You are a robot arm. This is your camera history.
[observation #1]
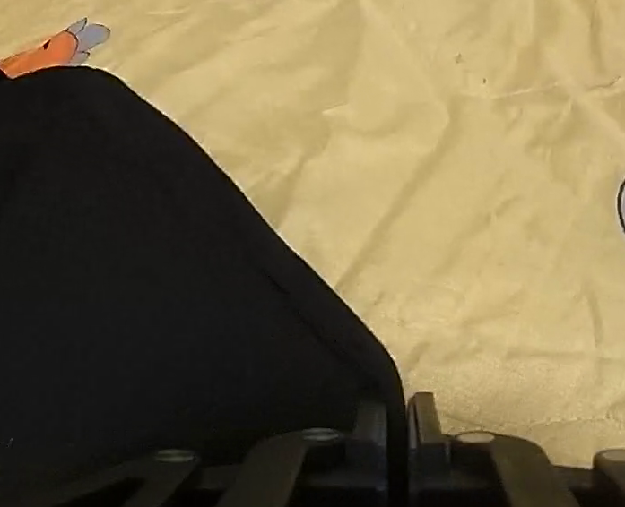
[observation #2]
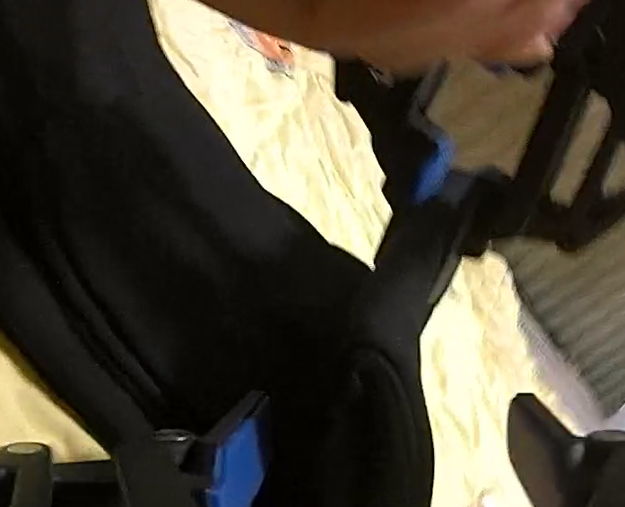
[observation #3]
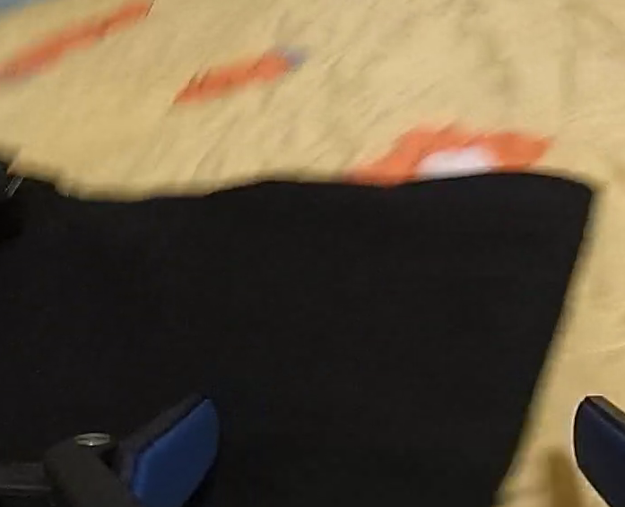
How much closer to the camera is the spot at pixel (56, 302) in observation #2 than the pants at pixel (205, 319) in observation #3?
0.069 meters
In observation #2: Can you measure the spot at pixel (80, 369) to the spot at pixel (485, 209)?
0.131 meters
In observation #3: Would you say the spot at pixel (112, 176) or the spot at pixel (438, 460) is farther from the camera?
the spot at pixel (112, 176)
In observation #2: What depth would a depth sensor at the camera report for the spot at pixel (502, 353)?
0.790 meters
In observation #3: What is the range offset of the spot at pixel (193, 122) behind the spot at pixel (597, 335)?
0.174 meters
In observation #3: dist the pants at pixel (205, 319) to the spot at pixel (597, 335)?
0.122 meters
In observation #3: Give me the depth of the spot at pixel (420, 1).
0.501 meters
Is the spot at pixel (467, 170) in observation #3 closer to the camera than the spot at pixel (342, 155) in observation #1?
no
